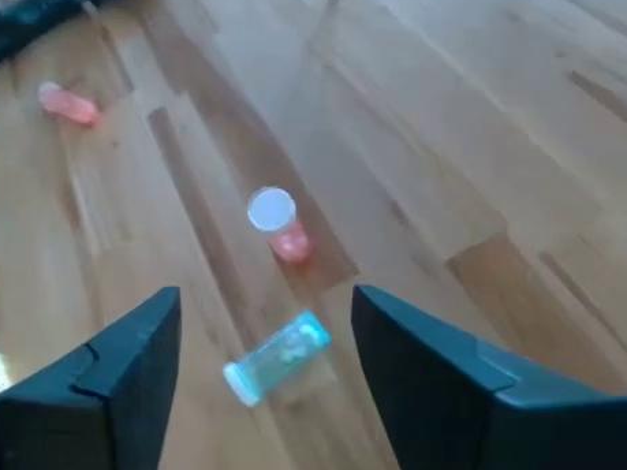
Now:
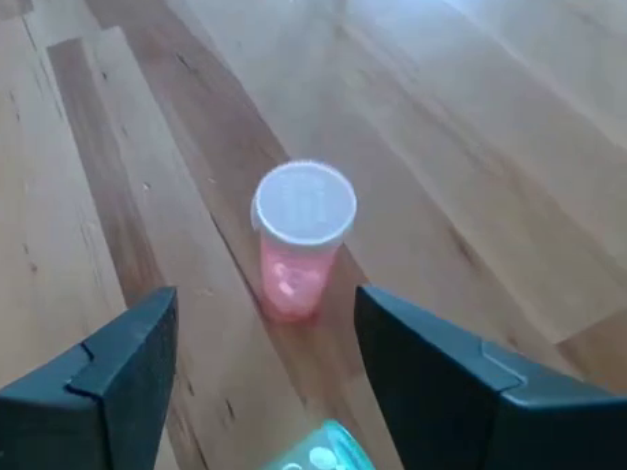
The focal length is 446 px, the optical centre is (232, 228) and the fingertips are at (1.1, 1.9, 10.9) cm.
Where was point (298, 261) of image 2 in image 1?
[292, 232]
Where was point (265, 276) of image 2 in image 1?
[277, 243]
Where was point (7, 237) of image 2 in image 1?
[145, 238]
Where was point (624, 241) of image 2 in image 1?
[502, 191]
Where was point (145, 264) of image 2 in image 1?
[218, 246]
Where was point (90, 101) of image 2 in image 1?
[175, 147]
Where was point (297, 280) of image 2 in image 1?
[294, 242]
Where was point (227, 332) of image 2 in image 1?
[261, 274]
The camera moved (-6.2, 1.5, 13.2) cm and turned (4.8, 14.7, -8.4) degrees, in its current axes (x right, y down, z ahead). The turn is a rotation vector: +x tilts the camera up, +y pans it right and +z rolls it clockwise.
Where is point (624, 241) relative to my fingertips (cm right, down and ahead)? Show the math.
Match in image 1: (502, 191)
Lens distortion: small
Corrected for the turn = (502, 191) rotated by (-4.8, -14.7, 8.4) degrees = (364, 258)
Disparity in x = 364 - 624 = -260 px
Pixels from centre = 364 - 232 = 132 px
Depth = (focal length · move right - pixels from centre · move ahead) / disparity = (446 · (-6.2) - 132 · 13.2) / (-260) = (-2765.2 - 1742.4) / (-260) = -4507.6 / (-260) = 17.3 cm
Right of the camera ≈ 15.4 cm
Down from the camera ≈ 0.5 cm
From the fingertips = (right, down, depth) - fingertips = (15.4, 0.5, 17.3) - (1.1, 1.9, 10.9) = (14.3, -1.4, 6.4) cm
Is that point where the fingertips would close? no
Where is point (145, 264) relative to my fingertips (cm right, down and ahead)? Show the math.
Match in image 1: (218, 246)
Lens distortion: small
Corrected for the turn = (218, 246) rotated by (-4.8, -14.7, 8.4) degrees = (94, 274)
Disparity in x = 94 - 145 = -51 px
Pixels from centre = 94 - 232 = -138 px
Depth = (focal length · move right - pixels from centre · move ahead) / disparity = (446 · (-6.2) - (-138) · 13.2) / (-51) = (-2765.2 - (-1821.6)) / (-51) = -943.6 / (-51) = 18.5 cm
Right of the camera = (x - centre x) · depth / focal length = (145 - 232) · 18.5 / 446 = -3.6 cm
Down from the camera = (y - centre y) · depth / focal length = (264 - 228) · 18.5 / 446 = 1.5 cm
From the fingertips = (right, down, depth) - fingertips = (-3.6, 1.5, 18.5) - (1.1, 1.9, 10.9) = (-4.7, -0.4, 7.6) cm
Is that point where the fingertips would close? no
